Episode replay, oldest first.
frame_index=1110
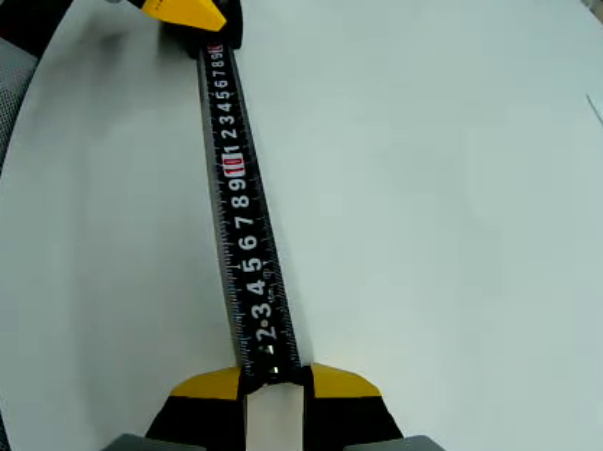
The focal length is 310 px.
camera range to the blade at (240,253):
120 mm
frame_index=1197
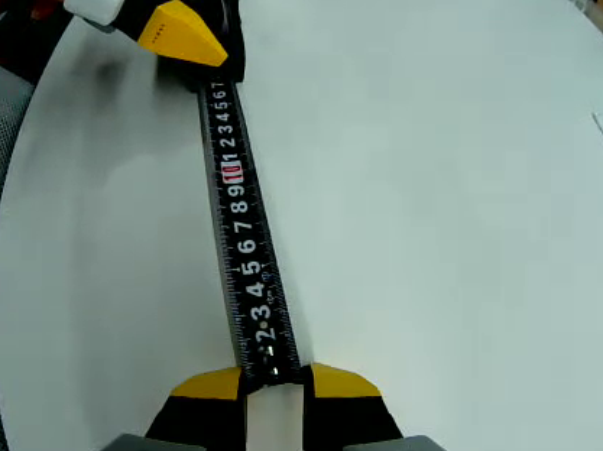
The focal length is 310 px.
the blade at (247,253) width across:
22 mm
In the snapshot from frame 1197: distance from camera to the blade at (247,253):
123 mm
